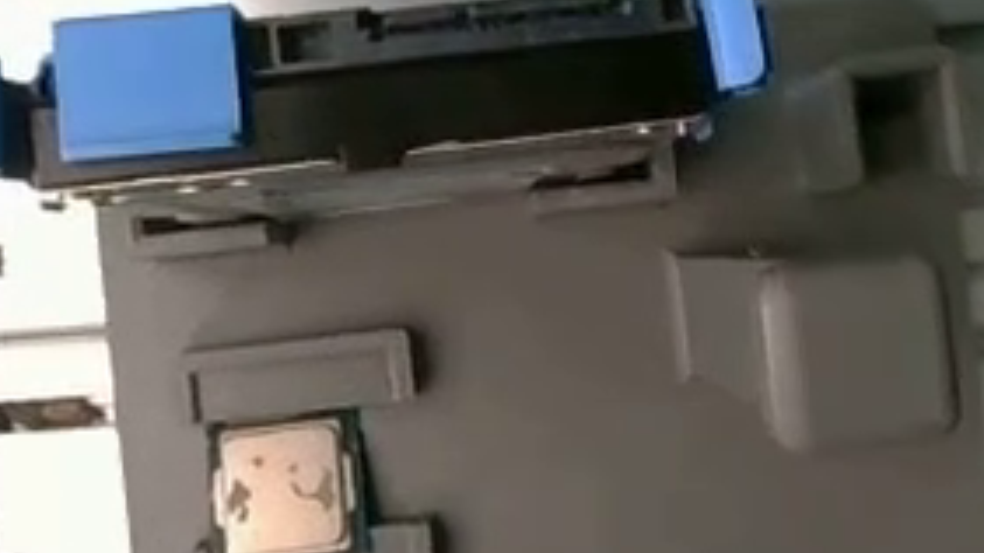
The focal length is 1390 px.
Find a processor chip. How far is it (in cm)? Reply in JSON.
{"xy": [285, 505], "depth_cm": 33.6}
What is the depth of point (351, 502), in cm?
33.7
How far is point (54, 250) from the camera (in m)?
0.354
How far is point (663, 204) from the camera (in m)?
0.352
